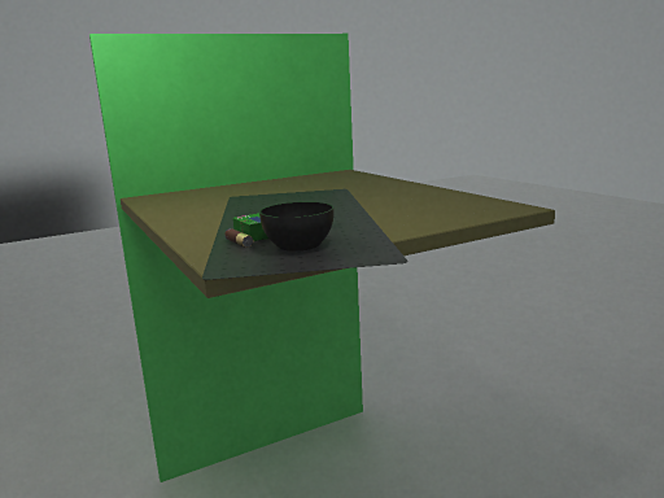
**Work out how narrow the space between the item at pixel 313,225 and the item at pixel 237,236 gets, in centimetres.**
2.7 cm.

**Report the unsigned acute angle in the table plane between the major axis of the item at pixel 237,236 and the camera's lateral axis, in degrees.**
55 deg.

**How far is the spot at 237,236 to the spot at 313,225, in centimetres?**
15.0 cm.

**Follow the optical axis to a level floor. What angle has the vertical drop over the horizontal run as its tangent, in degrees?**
16 deg.

